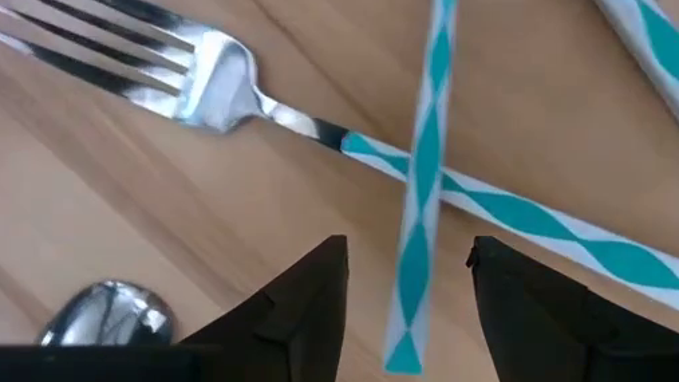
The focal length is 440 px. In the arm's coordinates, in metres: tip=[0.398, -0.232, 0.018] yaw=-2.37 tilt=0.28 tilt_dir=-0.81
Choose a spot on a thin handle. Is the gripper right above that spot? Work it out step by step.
Thin handle: pixel (417, 223)
Where the gripper would land: (415, 253)
Gap right in the picture ≈ 0.001 m
Gap up in the picture ≈ 0.008 m
Picture right, in the arm's axes = (cos(yaw), sin(yaw)) = (cos(-2.37), sin(-2.37)) = (-0.717, -0.697)
Picture up, in the arm's axes = (-sin(yaw), cos(yaw)) = (0.697, -0.717)
Move = gap right × picture right + gap up × picture up = 0.001 × (-0.717, -0.697) + 0.008 × (0.697, -0.717) = (0.005, -0.006) m
Goal = tip + move = (0.398, -0.232) + (0.005, -0.006) = (0.403, -0.238) m
Distance to move = √(0.005² + (-0.006)²) = 0.008 m
Lined up (within 0.02 m)? 0.008 < 0.02, so yes
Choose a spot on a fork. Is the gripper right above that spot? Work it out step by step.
Fork: pixel (201, 70)
Where the gripper would land: (415, 253)
Gap right in the picture ≈ -0.057 m
Gap up in the picture ≈ 0.049 m
Picture right, in the arm's axes = (cos(yaw), sin(yaw)) = (cos(-2.37), sin(-2.37)) = (-0.717, -0.697)
Picture up, in the arm's axes = (-sin(yaw), cos(yaw)) = (0.697, -0.717)
Move = gap right × picture right + gap up × picture up = -0.057 × (-0.717, -0.697) + 0.049 × (0.697, -0.717) = (0.075, 0.005) m
Goal = tip + move = (0.398, -0.232) + (0.075, 0.005) = (0.473, -0.227) m
Distance to move = √(0.075² + 0.005²) = 0.075 m
Lined up (within 0.02 m)? 0.075 ≥ 0.02, so no
